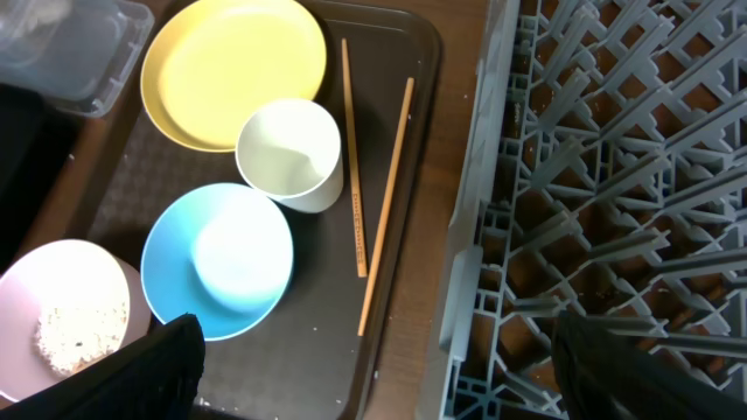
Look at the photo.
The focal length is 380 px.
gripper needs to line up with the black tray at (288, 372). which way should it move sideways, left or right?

Left.

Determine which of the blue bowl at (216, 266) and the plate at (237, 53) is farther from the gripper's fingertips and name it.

The plate.

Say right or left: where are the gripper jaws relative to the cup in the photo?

Right.

